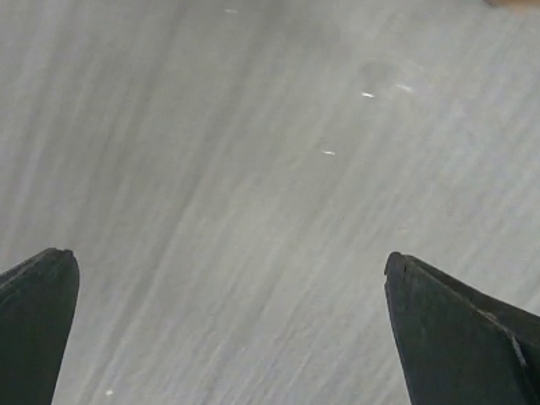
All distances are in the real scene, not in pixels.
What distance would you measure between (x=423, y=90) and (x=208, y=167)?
115 mm

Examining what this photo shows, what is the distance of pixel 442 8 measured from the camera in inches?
10.06

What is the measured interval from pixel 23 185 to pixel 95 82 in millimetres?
72

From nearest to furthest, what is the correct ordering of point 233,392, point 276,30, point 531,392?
point 531,392, point 276,30, point 233,392

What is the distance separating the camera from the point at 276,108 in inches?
10.73

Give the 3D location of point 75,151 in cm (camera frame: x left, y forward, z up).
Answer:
(10.3, 28.1, 2.7)

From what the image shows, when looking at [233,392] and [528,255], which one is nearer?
[528,255]

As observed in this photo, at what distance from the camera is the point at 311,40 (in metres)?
0.26

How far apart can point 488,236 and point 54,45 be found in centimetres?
24.8

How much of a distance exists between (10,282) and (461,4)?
0.23 m

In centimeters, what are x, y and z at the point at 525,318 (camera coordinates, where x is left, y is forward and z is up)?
(-4.6, 10.0, -2.1)

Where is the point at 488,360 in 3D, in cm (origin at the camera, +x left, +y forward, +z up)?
(-3.7, 9.2, -2.7)

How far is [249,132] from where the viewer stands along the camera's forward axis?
0.908 ft

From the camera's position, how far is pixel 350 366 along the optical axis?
32.6cm

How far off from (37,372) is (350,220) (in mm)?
202

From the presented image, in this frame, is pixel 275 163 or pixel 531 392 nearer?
pixel 531 392

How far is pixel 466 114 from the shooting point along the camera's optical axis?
0.895 ft

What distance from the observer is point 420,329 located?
0.409 ft

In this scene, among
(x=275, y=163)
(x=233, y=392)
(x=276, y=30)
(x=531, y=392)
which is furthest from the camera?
(x=233, y=392)

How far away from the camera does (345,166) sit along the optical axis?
0.28m

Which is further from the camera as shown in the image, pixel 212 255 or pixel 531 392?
pixel 212 255

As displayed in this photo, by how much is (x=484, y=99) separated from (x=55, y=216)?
235 mm

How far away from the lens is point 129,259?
0.30 metres
